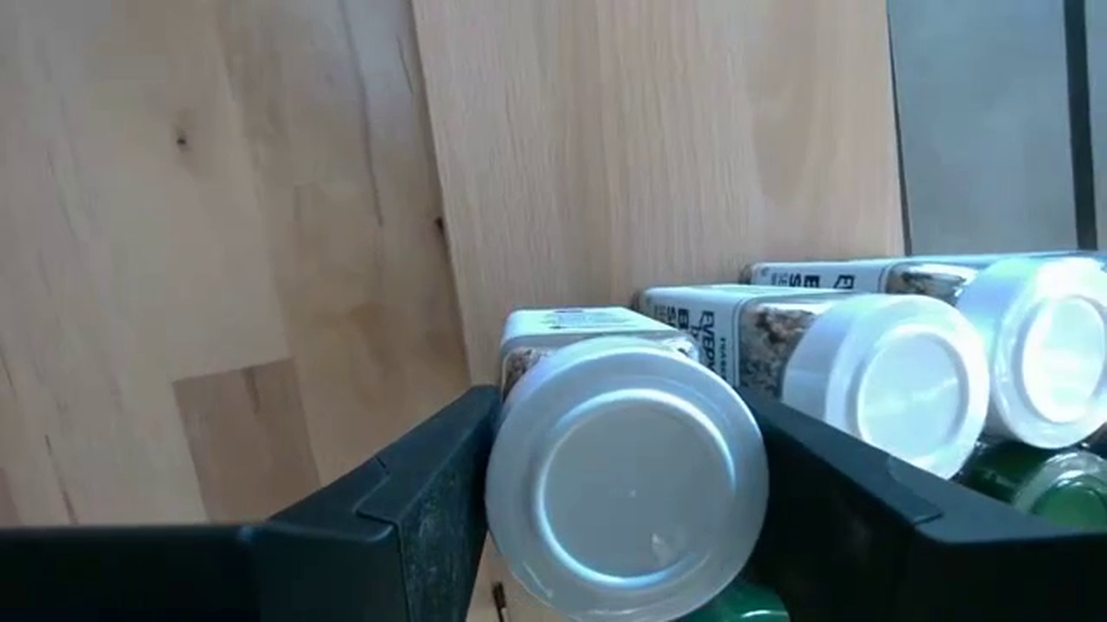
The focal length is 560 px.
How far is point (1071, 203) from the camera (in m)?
1.43
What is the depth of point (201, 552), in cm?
3.5
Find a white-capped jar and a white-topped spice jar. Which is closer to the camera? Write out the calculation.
White-capped jar: pixel (628, 486), depth ≈ 8.2 cm
White-topped spice jar: pixel (1031, 296), depth ≈ 12.5 cm
Compare the depths: 8.2 < 12.5
Answer: white-capped jar
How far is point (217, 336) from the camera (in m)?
0.22
